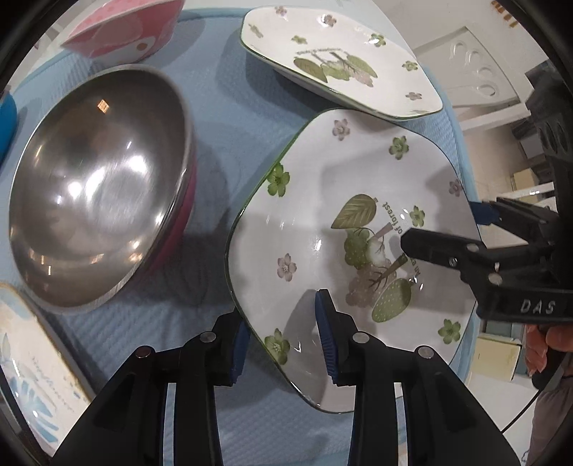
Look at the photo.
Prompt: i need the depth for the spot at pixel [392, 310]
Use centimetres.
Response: about 15.2 centimetres

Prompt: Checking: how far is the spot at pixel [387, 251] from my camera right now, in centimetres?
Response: about 15.6 centimetres

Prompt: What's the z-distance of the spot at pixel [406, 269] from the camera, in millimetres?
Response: about 157 millimetres

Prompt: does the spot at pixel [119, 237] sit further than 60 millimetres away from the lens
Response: yep

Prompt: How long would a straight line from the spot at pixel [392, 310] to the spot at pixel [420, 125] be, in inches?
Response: about 8.0 inches

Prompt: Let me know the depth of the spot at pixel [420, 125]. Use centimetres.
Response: about 19.0 centimetres

